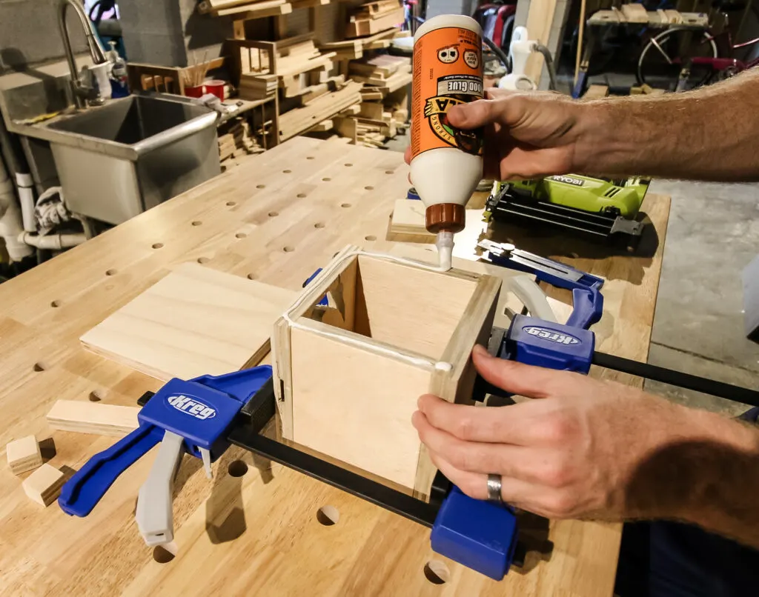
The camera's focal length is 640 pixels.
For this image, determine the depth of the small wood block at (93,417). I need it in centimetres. 58.5 cm.
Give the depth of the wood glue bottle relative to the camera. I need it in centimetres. 57.6 cm.
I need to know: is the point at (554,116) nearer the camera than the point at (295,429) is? No.
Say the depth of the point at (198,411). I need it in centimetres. 50.7 cm.
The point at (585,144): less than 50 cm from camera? No.
